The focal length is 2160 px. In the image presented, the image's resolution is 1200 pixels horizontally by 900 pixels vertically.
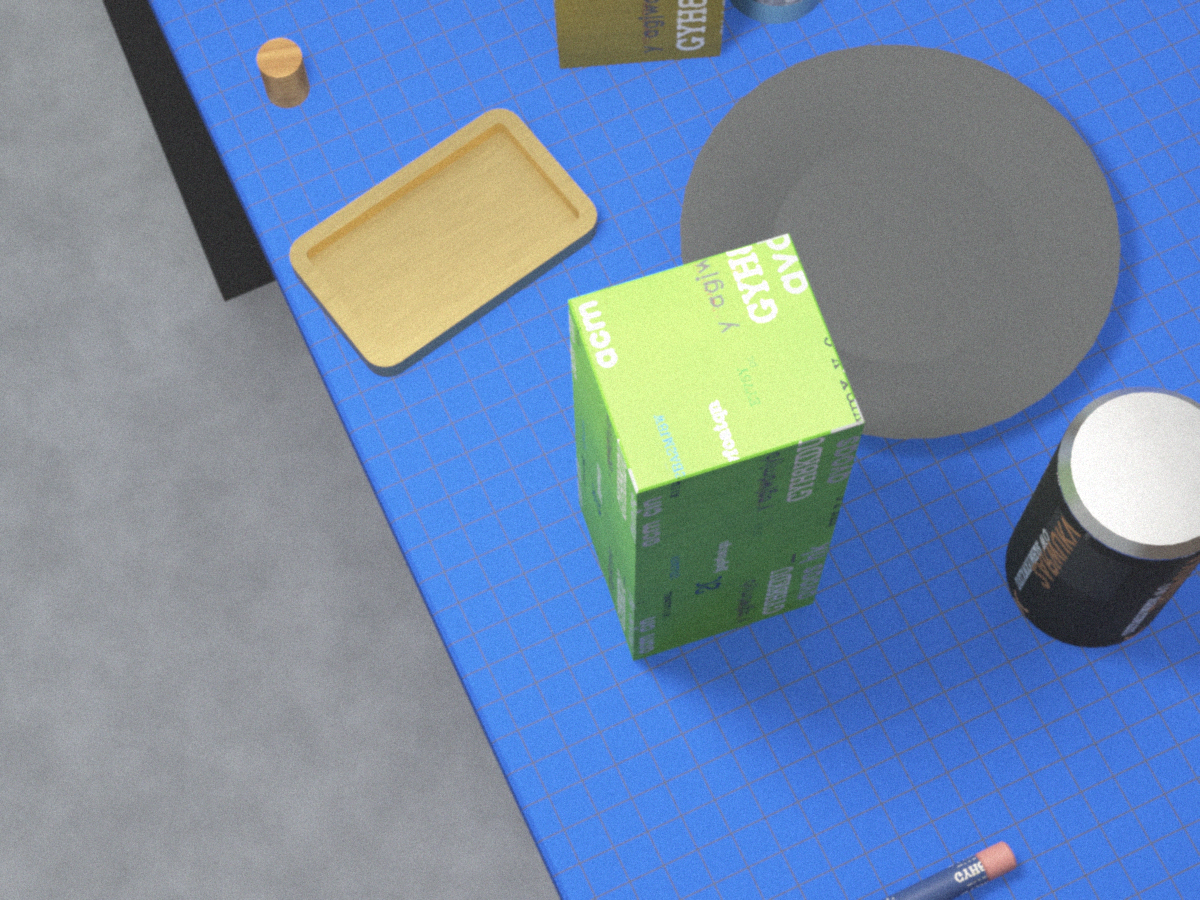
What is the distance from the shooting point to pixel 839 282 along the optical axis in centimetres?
92.5

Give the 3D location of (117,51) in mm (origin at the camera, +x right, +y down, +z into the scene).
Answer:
(-449, -371, 2012)

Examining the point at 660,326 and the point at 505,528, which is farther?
the point at 505,528

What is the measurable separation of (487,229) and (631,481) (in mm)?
277

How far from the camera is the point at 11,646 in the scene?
1807mm

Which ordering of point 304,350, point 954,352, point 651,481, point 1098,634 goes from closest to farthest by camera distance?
1. point 651,481
2. point 1098,634
3. point 954,352
4. point 304,350

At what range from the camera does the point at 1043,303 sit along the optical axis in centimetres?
91.4

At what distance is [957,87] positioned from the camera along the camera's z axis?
0.947 meters

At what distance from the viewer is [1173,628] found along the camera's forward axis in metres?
0.873

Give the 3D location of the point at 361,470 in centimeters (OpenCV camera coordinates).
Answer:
(-20.5, 1.8, 186.1)

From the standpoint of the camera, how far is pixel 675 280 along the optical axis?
2.329 feet

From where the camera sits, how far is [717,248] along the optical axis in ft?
3.020

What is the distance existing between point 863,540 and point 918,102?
201mm

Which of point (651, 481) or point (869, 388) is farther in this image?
point (869, 388)

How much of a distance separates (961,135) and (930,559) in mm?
194

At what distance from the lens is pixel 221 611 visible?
1816 mm
